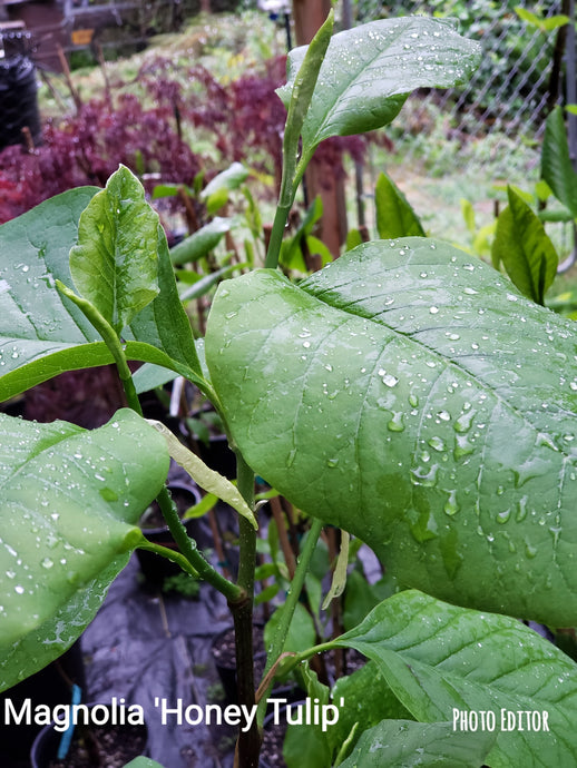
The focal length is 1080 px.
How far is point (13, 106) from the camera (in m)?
2.252
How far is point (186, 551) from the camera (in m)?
0.738
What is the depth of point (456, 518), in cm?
67.2
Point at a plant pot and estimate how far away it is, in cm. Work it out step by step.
Pixel: (165, 537)
Edge pixels: (148, 581), (188, 483)
Apparent span = √((188 - 148)² + (581 - 483)²) = 106 px
Actual span ≈ 16.5 cm
Distance from the camera = focal length × actual span / apparent span = 1080 × 16.5 / 106 = 168.1 cm
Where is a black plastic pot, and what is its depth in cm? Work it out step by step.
Pixel: (55, 738)
Edge pixels: (31, 749), (147, 732)
Apparent span = √((147 - 31)² + (749 - 732)²) = 117 px
Actual span ≈ 14.0 cm
Distance from the camera = focal length × actual span / apparent span = 1080 × 14.0 / 117 = 129.2 cm
